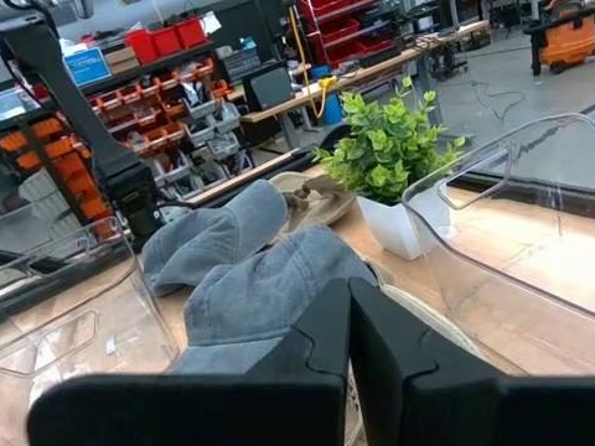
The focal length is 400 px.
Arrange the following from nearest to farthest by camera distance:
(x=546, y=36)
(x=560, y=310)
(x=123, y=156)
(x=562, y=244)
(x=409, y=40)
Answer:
(x=560, y=310) → (x=562, y=244) → (x=123, y=156) → (x=409, y=40) → (x=546, y=36)

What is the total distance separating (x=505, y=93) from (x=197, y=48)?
2.96 metres

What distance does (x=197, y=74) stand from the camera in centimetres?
234.8

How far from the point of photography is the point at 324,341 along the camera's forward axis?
0.07 meters

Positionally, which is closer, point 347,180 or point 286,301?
point 286,301

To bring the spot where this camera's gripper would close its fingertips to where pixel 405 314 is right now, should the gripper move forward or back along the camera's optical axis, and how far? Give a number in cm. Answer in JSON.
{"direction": "back", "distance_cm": 2.9}

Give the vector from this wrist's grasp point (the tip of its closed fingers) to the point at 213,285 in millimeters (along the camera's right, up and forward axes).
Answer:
(-80, -31, 214)

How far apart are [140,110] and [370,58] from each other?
154.0 cm

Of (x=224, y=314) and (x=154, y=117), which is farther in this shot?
(x=154, y=117)

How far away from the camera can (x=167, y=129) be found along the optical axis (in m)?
2.40

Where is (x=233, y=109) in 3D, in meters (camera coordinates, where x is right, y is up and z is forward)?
(-0.395, 0.702, 2.489)

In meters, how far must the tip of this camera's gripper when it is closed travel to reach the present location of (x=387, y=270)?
0.28

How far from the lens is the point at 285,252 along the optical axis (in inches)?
13.15

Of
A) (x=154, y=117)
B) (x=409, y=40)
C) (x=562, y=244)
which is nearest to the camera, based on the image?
(x=562, y=244)

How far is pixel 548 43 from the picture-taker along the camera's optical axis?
3.89m

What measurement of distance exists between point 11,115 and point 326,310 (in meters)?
3.22

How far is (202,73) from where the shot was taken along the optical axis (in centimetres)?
235.4

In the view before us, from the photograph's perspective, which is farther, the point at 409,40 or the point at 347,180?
the point at 409,40

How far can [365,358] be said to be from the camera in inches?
3.20

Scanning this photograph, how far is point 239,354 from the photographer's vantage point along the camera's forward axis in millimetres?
275

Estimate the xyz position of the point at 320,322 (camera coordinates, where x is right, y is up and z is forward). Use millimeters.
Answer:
(4, -19, 76)

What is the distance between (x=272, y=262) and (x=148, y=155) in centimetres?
228.2

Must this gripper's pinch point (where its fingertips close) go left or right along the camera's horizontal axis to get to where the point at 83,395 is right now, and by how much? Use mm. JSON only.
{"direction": "left", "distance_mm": 31}

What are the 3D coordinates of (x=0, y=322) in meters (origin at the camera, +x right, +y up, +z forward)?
(-0.479, -0.161, 0.645)

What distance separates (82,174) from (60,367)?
2577 mm

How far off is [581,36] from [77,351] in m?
4.81

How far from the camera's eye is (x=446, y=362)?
0.200 ft
